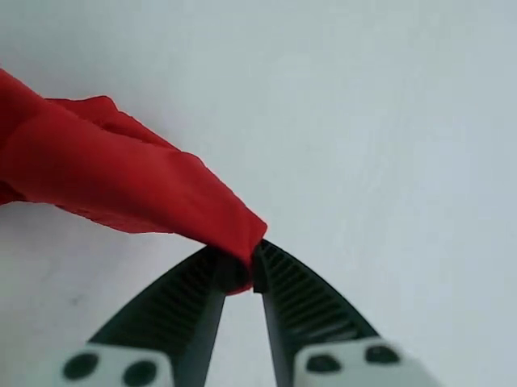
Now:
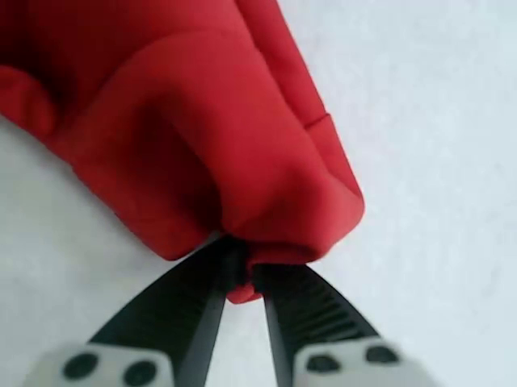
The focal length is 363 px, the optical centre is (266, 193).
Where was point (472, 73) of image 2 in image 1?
hidden
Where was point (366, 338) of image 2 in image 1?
on the gripper
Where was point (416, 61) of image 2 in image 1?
hidden
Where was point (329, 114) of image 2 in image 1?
hidden
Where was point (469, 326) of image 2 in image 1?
out of view
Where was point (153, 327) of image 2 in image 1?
on the gripper
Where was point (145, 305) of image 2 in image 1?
on the gripper
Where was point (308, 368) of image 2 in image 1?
on the gripper
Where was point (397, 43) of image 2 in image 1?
hidden
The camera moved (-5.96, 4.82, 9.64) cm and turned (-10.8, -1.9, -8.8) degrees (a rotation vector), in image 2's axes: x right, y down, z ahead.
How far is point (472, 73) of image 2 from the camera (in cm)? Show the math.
In image 1: hidden, so can't triangulate
Estimated depth: about 12.5 cm
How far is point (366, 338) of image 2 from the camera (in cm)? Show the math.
In image 1: it moves with the camera, so can't triangulate
Estimated depth: about 8.3 cm
